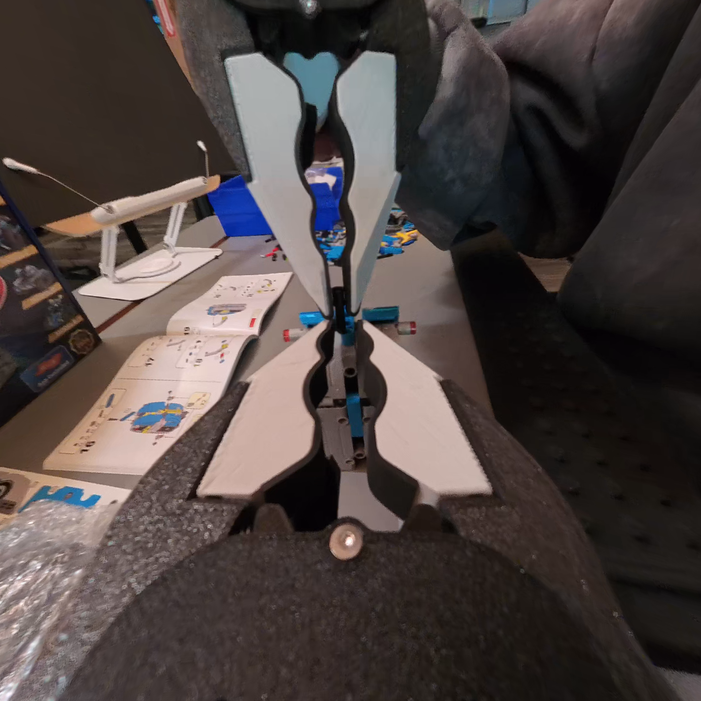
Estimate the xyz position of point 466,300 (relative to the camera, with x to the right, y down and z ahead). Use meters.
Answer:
(0.150, -0.064, 0.380)

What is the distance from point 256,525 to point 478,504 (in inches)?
1.80

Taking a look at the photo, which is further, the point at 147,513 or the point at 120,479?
the point at 120,479

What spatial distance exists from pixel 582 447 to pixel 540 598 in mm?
204

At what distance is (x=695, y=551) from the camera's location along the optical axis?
0.495 ft

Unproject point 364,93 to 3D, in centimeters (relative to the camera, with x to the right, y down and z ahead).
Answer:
(0.6, -10.1, 11.6)

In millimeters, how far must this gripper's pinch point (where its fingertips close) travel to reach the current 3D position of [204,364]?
230

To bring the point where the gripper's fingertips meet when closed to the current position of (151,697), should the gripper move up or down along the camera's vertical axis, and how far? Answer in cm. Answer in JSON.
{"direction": "down", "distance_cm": 5.8}

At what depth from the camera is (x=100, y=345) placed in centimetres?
38.8

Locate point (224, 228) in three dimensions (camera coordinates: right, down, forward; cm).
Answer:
(-30.1, -29.3, 70.2)

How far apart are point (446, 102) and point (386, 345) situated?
0.633 feet

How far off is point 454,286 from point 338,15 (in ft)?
1.18

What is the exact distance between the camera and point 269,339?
36.6 centimetres

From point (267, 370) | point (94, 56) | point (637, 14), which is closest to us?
point (267, 370)

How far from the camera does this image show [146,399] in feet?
0.96

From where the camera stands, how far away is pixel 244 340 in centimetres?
33.9

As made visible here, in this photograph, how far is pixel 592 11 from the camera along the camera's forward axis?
8.35 inches

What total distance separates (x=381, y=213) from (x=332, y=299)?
1.72 inches

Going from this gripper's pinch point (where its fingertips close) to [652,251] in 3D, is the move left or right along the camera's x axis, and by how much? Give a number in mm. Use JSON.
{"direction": "right", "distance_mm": 199}

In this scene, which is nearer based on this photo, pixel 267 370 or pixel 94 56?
pixel 267 370

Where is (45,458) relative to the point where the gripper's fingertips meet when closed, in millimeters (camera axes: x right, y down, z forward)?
(-265, 108, 103)

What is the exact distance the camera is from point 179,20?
0.10 metres

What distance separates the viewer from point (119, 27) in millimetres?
465

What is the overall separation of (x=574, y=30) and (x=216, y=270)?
54.5 centimetres

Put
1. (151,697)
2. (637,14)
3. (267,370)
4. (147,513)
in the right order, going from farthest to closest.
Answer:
1. (637,14)
2. (267,370)
3. (147,513)
4. (151,697)

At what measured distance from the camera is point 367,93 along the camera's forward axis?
0.12 m

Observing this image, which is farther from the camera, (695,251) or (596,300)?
(596,300)
